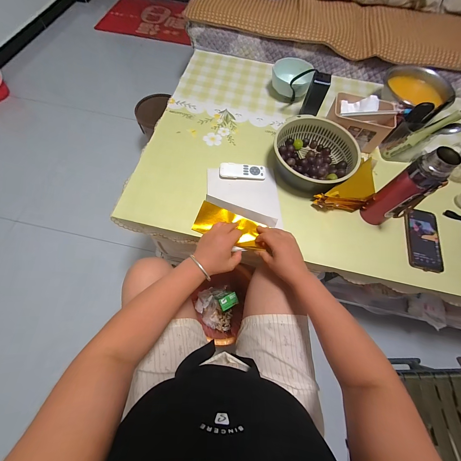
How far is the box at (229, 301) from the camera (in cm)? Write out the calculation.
Edge pixels: (219, 306), (237, 296)
True size across the view ≈ 6.7 cm
Apparent size = sqrt((237 - 219)^2 + (306 - 296)^2) = 21 px
Focal length ≈ 220 px
Depth = focal length * true size / apparent size = 220 * 6.7 / 21 = 70.2 cm
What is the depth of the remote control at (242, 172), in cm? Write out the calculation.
Edge pixels: (218, 170), (265, 172)
True size across the view ≈ 13.1 cm
Apparent size = sqrt((265 - 218)^2 + (172 - 170)^2) = 47 px
Depth = focal length * true size / apparent size = 220 * 13.1 / 47 = 61.3 cm
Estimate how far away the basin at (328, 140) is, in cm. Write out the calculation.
Edge pixels: (273, 151), (360, 151)
True size across the view ≈ 24.2 cm
Apparent size = 360 - 273 = 87 px
Depth = focal length * true size / apparent size = 220 * 24.2 / 87 = 61.2 cm
